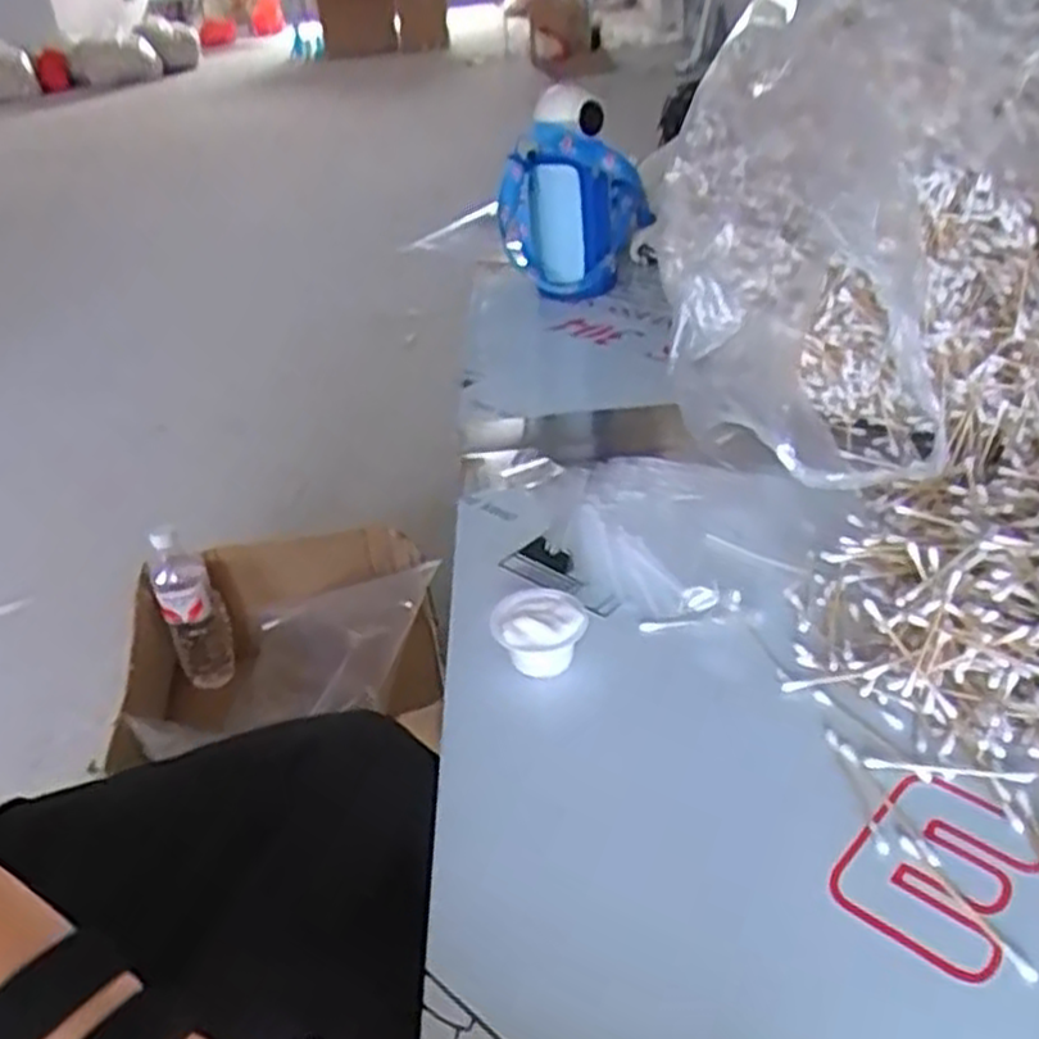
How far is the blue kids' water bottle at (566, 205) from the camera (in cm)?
102.5
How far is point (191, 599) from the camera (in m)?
1.168
